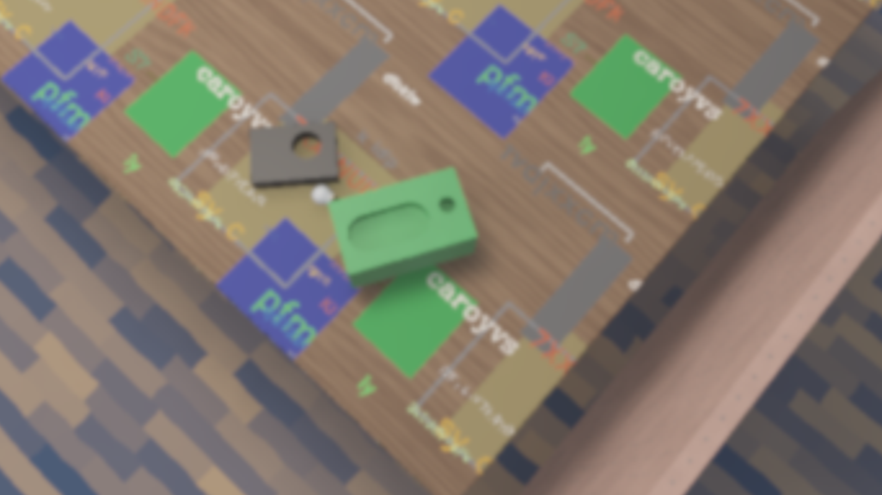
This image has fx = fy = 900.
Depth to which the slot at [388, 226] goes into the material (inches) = 0.6
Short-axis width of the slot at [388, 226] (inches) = 1.7
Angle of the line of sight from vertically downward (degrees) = 15
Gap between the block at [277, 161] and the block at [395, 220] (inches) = 1.8
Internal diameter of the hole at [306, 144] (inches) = 1.4
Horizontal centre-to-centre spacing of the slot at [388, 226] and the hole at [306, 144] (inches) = 6.1
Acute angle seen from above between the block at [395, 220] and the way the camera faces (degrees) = 68
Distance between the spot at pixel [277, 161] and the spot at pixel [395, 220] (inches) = 6.7
